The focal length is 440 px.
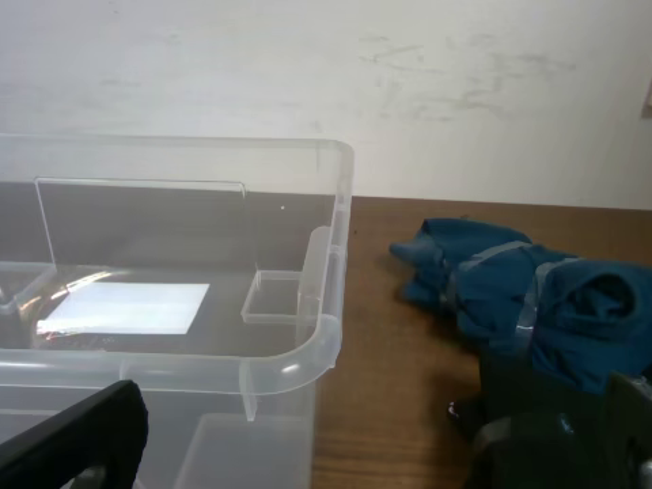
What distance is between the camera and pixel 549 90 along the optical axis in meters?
0.534

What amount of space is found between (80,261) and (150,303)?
11.1cm

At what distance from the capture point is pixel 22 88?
61.1 centimetres

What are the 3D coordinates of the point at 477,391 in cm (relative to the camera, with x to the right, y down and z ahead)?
(11.1, 10.8, 31.6)

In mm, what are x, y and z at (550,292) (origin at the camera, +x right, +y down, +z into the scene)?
(156, 34, 296)

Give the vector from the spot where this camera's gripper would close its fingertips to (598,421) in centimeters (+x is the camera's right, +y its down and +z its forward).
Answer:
(4.6, 0.0, -1.4)

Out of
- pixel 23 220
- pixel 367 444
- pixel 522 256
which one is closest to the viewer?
pixel 367 444

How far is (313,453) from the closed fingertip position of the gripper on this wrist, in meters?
0.207

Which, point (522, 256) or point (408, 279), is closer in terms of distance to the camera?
point (522, 256)

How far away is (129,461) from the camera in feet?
0.296

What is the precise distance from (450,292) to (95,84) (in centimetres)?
53.2

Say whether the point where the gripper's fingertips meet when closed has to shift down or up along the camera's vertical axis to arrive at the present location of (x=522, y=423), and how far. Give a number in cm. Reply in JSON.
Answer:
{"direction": "down", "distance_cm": 5.8}

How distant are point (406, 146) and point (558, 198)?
231 millimetres

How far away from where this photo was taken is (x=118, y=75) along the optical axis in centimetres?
58.6

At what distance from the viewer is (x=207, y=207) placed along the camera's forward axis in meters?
0.418

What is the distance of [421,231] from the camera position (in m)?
0.450

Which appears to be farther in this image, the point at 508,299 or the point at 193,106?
the point at 193,106

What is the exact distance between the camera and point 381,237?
1.722 ft

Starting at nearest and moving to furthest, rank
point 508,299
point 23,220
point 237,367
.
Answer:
point 237,367
point 508,299
point 23,220

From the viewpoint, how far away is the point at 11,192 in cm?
42.9

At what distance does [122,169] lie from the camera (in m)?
0.410

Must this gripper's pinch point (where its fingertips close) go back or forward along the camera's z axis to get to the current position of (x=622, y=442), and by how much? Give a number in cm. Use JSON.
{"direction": "back", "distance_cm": 2.3}

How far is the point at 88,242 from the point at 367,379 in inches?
12.09

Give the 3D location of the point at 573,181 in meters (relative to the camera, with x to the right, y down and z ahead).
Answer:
(0.344, -0.087, 0.586)

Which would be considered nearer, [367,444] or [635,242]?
[367,444]

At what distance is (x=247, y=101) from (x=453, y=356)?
0.418 metres

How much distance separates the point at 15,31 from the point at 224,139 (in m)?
0.396
